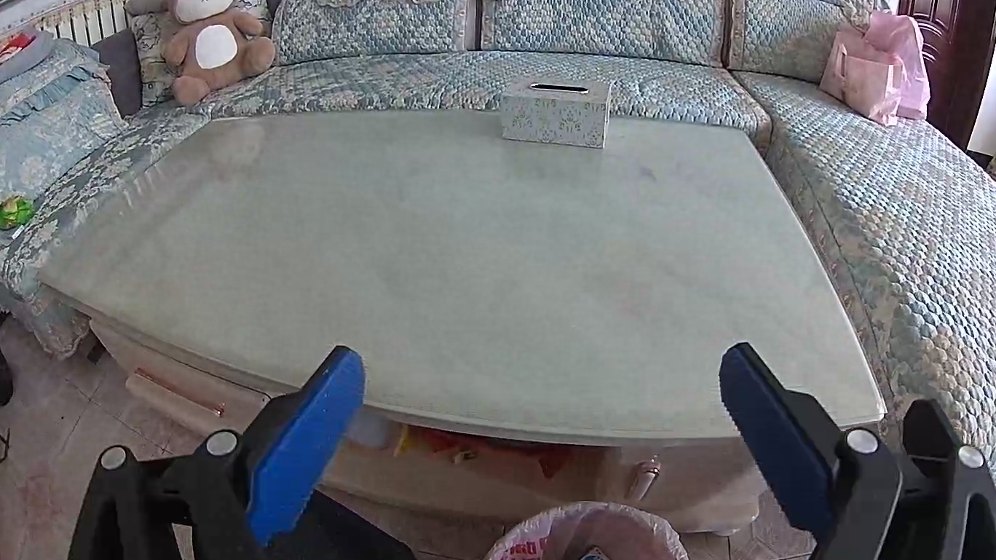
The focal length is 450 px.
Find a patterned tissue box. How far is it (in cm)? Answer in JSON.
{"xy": [544, 111], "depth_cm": 75.8}
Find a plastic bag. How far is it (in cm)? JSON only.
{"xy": [641, 542], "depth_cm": 46.3}
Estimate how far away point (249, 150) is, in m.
0.816
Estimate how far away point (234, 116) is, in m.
1.250
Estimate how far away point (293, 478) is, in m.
0.072
